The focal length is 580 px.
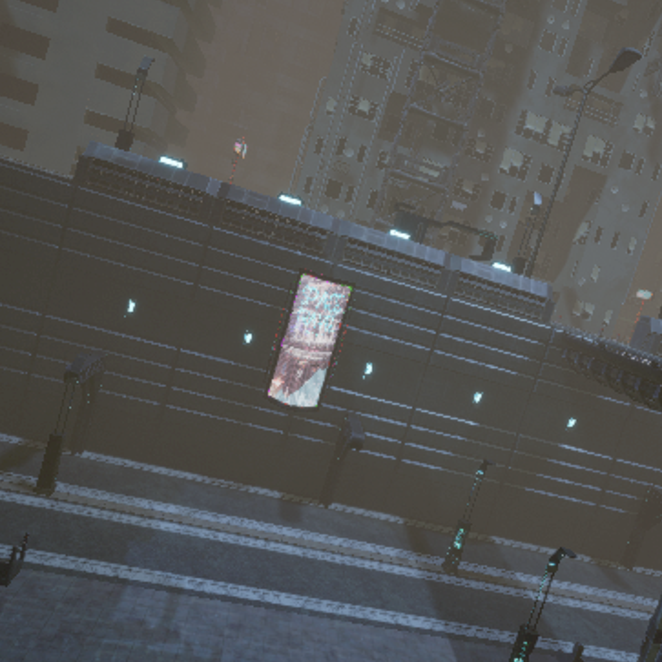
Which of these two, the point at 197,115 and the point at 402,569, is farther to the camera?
the point at 197,115

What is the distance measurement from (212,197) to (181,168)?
2078 millimetres

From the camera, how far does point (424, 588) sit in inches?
964

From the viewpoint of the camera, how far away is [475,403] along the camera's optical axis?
3032 cm

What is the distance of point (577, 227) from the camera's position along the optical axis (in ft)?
151

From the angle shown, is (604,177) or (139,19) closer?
(139,19)

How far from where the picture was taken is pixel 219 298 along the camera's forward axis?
2856 centimetres

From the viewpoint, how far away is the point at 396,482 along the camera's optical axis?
3076 centimetres

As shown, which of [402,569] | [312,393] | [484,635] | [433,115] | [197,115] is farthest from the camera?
[197,115]

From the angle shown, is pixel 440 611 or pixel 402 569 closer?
pixel 440 611

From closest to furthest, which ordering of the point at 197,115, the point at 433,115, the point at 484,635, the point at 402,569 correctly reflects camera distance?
1. the point at 484,635
2. the point at 402,569
3. the point at 433,115
4. the point at 197,115

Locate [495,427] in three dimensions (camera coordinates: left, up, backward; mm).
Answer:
(-8913, -5202, -30528)

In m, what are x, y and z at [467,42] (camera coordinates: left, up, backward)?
(-9.99, 20.77, -41.01)

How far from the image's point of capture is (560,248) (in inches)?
1883

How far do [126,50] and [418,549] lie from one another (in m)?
35.8

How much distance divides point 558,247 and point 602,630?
32.0m

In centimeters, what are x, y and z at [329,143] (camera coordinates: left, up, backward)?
(-8, 1420, -4435)

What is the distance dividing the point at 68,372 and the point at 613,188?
39.0 m

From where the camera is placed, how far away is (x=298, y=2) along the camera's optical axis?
70.3 meters

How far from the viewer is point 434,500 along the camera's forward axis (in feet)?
102

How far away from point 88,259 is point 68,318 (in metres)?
2.99

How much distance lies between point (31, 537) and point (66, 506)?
2.51 metres

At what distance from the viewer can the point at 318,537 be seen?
26645 millimetres
